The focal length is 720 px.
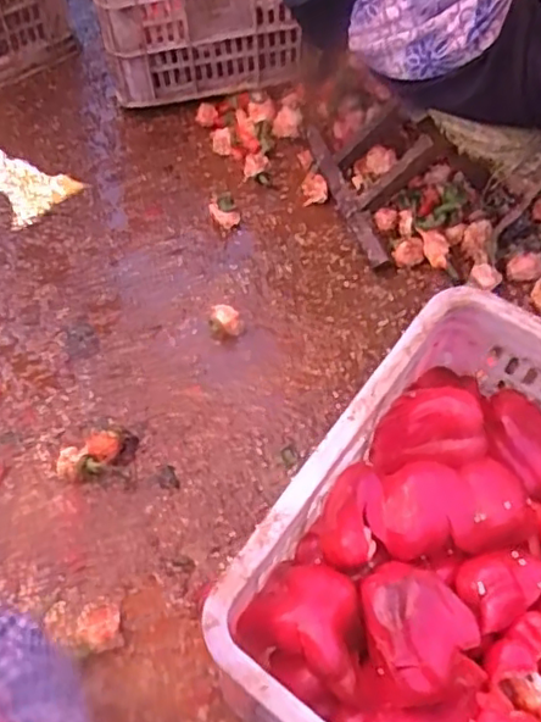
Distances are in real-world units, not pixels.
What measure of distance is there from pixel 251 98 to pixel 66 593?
2.607 ft

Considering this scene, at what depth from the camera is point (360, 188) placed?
103.5cm

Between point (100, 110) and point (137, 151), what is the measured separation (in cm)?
11.4

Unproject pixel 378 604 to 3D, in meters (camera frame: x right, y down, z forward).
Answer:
(0.074, 0.169, 0.519)

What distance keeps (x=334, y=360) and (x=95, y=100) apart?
62.5 centimetres

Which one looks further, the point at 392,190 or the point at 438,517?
the point at 392,190

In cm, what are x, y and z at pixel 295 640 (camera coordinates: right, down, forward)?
(1.6, 19.4, 51.1)

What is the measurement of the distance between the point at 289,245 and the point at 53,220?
1.146 feet

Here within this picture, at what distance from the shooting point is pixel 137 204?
1.050 m

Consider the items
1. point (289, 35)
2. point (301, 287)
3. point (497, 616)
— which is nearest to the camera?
point (497, 616)

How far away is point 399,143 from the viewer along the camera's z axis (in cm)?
106.7

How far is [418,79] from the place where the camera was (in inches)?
28.65

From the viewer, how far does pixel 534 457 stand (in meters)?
0.618

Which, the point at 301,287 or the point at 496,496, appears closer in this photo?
the point at 496,496

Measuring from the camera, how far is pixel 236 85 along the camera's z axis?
3.736ft

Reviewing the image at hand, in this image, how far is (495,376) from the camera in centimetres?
65.3

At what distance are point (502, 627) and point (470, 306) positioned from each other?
9.56 inches

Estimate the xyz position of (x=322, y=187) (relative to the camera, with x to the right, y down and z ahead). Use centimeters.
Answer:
(7.4, -25.5, 106.4)

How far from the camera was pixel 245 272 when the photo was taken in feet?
3.227

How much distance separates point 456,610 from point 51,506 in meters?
0.481

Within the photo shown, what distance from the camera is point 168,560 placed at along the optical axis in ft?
2.548

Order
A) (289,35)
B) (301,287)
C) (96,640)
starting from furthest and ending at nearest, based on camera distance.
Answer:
(289,35) > (301,287) > (96,640)

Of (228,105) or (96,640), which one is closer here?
(96,640)
